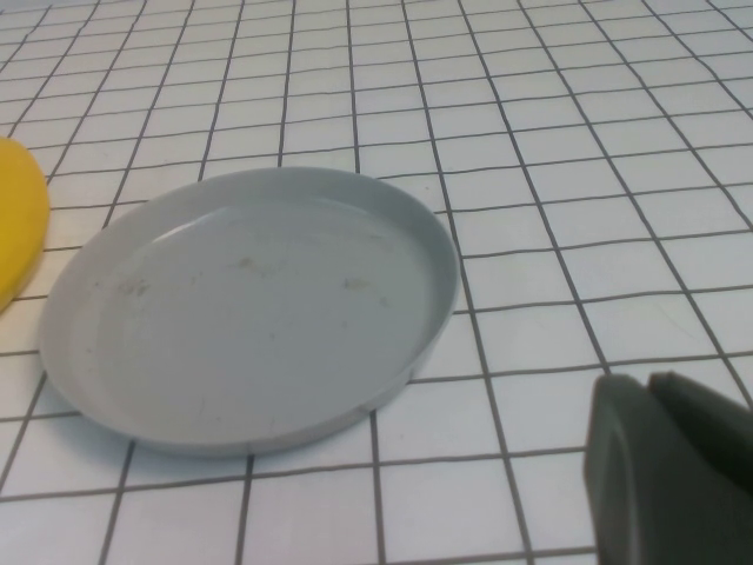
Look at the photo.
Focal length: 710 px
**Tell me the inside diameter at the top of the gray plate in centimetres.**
18.0 centimetres

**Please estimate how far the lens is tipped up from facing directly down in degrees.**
50°

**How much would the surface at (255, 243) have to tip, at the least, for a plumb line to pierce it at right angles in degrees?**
2°

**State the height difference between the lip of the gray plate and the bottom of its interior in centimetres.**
1.5 centimetres

